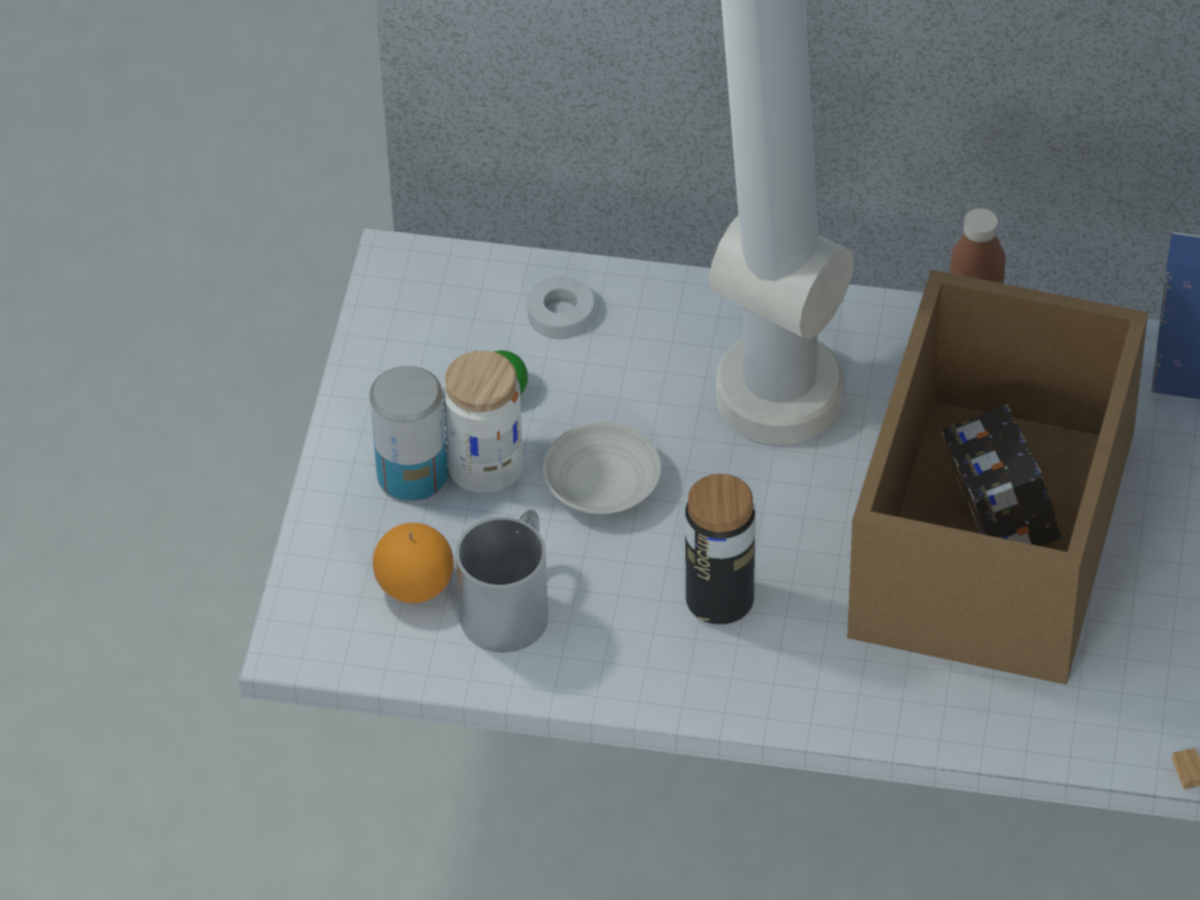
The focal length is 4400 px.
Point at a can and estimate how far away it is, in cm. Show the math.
Location: (409, 433)
Endpoints: (373, 436), (444, 430)
Span in the image = √((444 − 373)² + (436 − 430)²) = 71 px
Actual span ≈ 6.4 cm
Depth = focal length × actual span / span in the image = 4400 × 6.4 / 71 = 396.6 cm
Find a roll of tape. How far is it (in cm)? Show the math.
Location: (563, 321)
Endpoints: (527, 307), (593, 307)
Span in the image = 593 − 527 = 66 px
Actual span ≈ 6.2 cm
Depth = focal length × actual span / span in the image = 4400 × 6.2 / 66 = 413.3 cm
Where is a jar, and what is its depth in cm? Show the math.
Location: (720, 549)
Endpoints: (685, 549), (754, 549)
Span in the image = 754 − 685 = 69 px
Actual span ≈ 6.1 cm
Depth = focal length × actual span / span in the image = 4400 × 6.1 / 69 = 389.0 cm
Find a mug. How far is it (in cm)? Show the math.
Location: (503, 583)
Endpoints: (498, 517), (507, 652)
Span in the image = √((507 − 498)² + (652 − 517)²) = 135 px
Actual span ≈ 12.1 cm
Depth = focal length × actual span / span in the image = 4400 × 12.1 / 135 = 394.4 cm
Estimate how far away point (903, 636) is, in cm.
391.1
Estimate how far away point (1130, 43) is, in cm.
410.7
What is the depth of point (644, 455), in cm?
405.5
